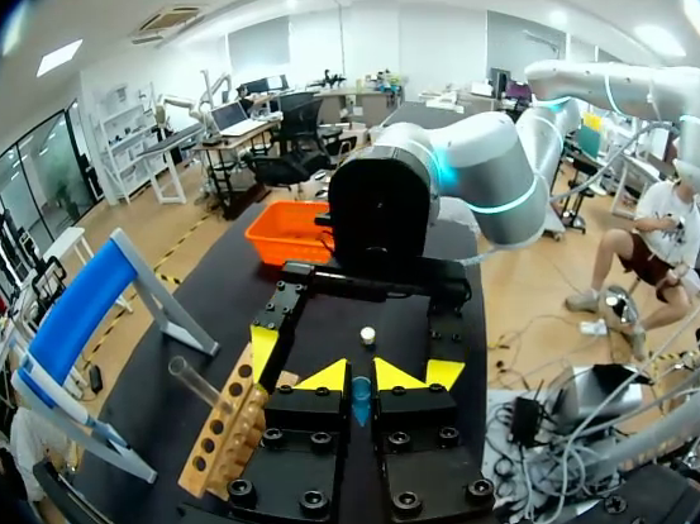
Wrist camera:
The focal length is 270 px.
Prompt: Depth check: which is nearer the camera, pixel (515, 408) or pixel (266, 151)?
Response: pixel (515, 408)

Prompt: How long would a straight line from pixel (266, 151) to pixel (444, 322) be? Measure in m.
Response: ~2.71 meters

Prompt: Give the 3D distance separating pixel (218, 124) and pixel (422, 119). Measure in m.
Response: It's about 1.64 meters.

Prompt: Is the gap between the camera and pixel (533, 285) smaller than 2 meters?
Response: yes

